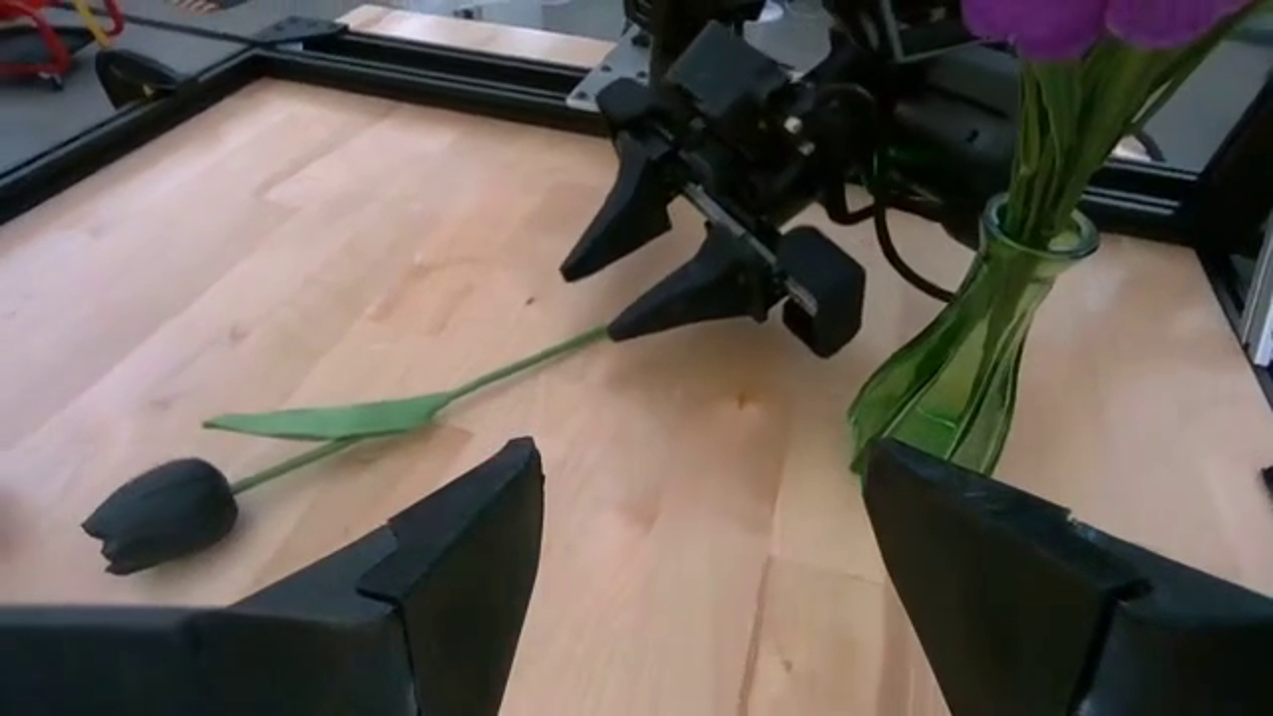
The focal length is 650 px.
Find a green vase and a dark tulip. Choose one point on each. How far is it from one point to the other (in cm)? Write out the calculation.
Green vase: at (935, 400), depth: about 25.4 cm
Dark tulip: at (170, 514), depth: about 23.2 cm
Gap across the image: about 29.0 cm
Depth gap = 25.4 - 23.2 = 2.2 cm
Total distance = sqrt(gap across the image^2 + depth gap^2) = sqrt(29.0^2 + 2.2^2) = 29.1 cm
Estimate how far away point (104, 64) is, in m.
0.489
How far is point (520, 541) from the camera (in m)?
0.092
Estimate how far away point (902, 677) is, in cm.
22.9
